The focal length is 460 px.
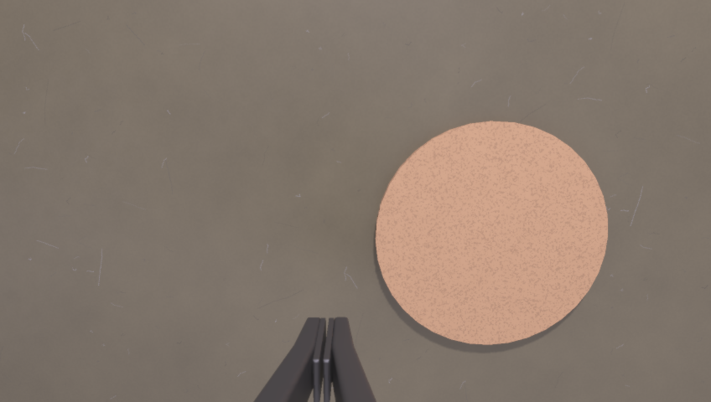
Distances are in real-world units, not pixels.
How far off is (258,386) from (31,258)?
109mm

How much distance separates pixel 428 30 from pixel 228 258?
0.393 ft

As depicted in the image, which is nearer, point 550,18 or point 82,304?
point 550,18

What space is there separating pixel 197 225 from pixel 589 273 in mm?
159

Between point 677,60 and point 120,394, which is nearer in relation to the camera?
point 677,60

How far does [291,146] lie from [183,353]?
102 millimetres

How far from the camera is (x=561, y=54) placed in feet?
0.570

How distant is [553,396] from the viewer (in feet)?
0.655

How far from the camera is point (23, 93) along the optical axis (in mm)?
181

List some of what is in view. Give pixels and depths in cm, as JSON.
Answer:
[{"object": "coaster", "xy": [491, 232], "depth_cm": 18.3}]

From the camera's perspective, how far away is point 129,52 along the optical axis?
0.582ft

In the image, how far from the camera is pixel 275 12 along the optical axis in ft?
0.570

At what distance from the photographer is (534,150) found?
0.177m

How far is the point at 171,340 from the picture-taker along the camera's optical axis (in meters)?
0.199

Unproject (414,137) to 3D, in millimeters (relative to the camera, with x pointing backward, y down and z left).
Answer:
(-181, -25, -23)

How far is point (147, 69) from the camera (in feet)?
0.586

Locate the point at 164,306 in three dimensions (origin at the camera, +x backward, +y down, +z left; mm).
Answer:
(-196, 44, 81)
